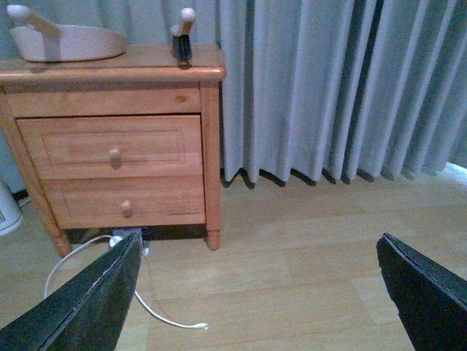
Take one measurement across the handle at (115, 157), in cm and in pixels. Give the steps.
Physical size ~ 5.0 cm
Opposite edges: (114, 148), (117, 169)
Size in pixels = sqrt((117 - 114)**2 + (169 - 148)**2) = 21 px
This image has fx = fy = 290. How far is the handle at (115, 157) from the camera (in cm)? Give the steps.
Depth = focal length * physical size / size in pixels = 290 * 5.0 / 21 = 69.0 cm
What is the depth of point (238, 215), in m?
1.00
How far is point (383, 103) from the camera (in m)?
0.94
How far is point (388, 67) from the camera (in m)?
0.89
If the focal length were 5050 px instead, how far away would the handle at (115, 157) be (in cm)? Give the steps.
Depth = focal length * physical size / size in pixels = 5050 * 5.0 / 21 = 1202.4 cm
